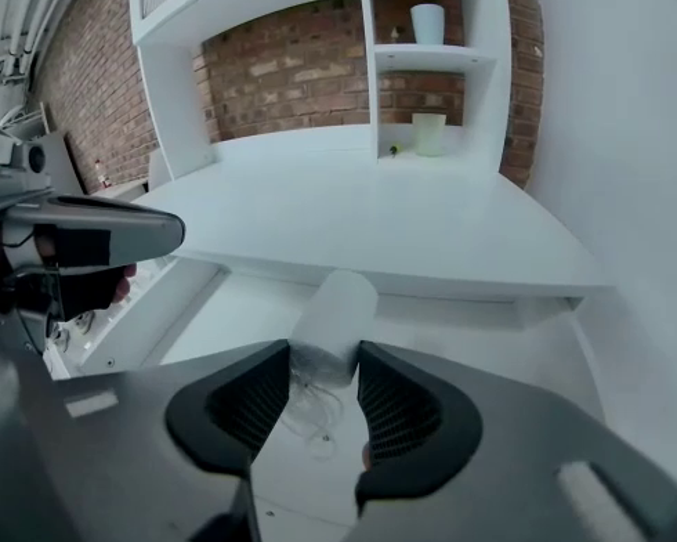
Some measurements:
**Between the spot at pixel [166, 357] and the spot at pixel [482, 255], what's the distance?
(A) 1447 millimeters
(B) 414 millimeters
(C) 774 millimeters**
B

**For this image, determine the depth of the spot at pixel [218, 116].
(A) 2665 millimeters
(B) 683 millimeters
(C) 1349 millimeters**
B

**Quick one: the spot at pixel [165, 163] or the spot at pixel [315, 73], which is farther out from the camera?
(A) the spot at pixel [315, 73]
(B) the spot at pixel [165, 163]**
B

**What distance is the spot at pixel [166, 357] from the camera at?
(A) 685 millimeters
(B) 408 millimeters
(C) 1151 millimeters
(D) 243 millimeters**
D

